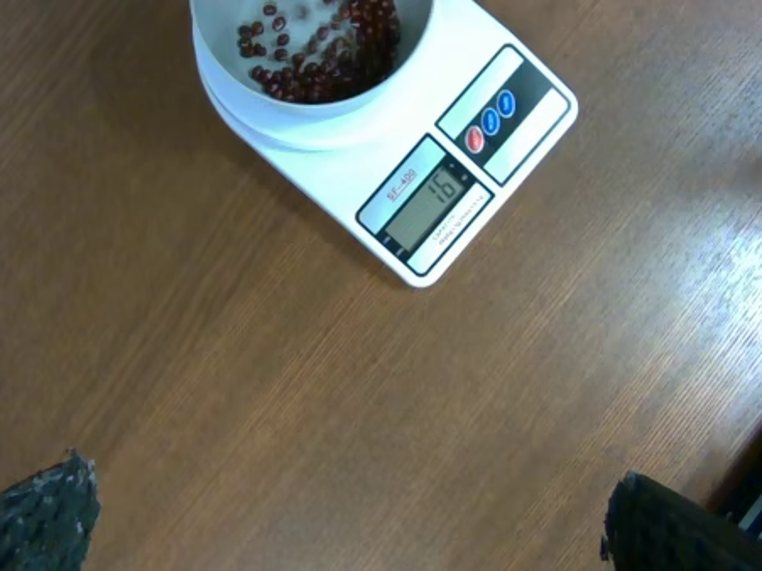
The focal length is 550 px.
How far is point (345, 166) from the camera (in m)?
0.325
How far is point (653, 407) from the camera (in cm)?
34.1
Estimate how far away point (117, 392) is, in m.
0.344
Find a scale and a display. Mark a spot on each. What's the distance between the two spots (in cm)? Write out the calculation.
Scale: pixel (411, 166), depth ≈ 32.7 cm
Display: pixel (440, 191), depth ≈ 32.9 cm
Offset in the image plane ≈ 2.3 cm
Depth offset = 32.9 - 32.7 = 0.2 cm
Total distance = sqrt(offset in the image plane^2 + depth offset^2) = sqrt(2.3^2 + 0.2^2) = 2.3 cm
